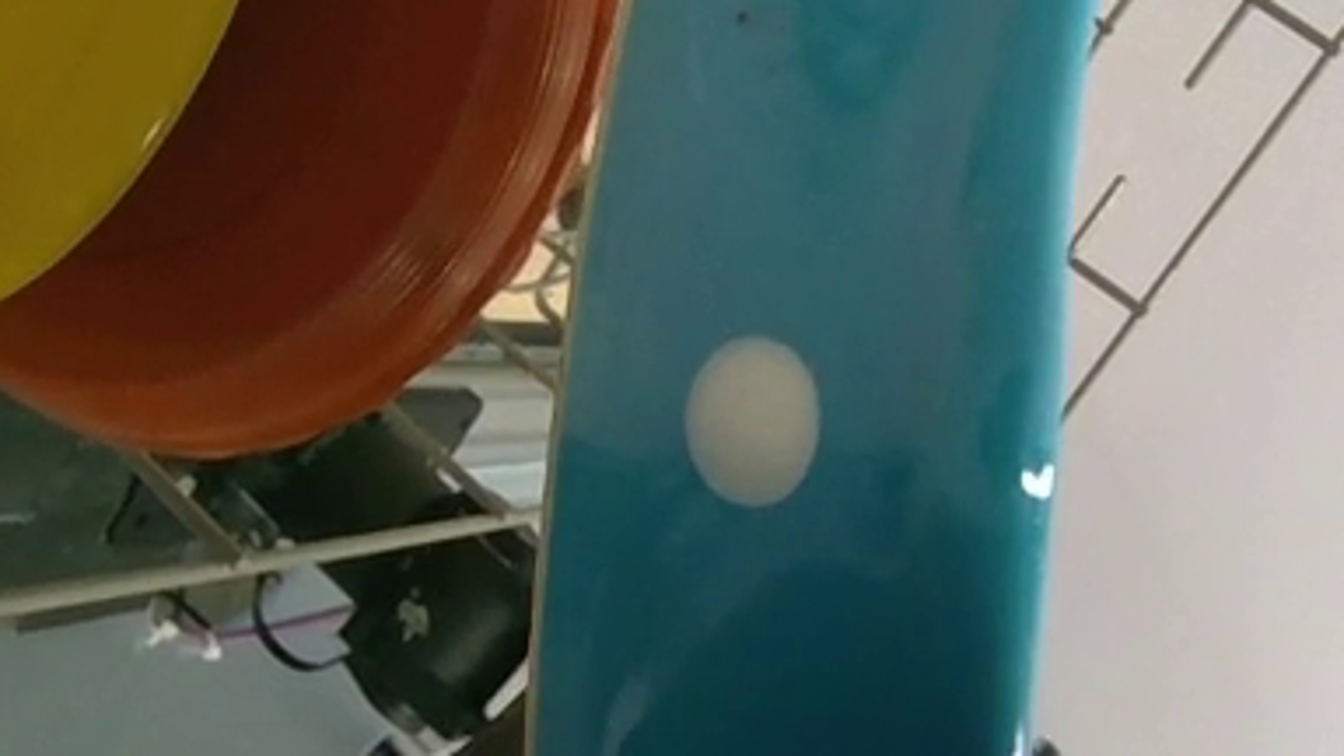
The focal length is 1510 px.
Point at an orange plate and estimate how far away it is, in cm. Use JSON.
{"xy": [313, 243], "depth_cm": 24.6}
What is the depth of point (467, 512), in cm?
61.4
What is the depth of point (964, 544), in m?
0.075
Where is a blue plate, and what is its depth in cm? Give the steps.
Location: (806, 439)
Opposite edges: (575, 352), (1059, 400)
Apparent size = √((1059 - 575)² + (400 - 352)²) = 486 px
Actual size ≈ 2.5 cm
Depth = focal length × actual size / apparent size = 1510 × 2.5 / 486 = 7.8 cm
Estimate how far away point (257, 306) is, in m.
0.248
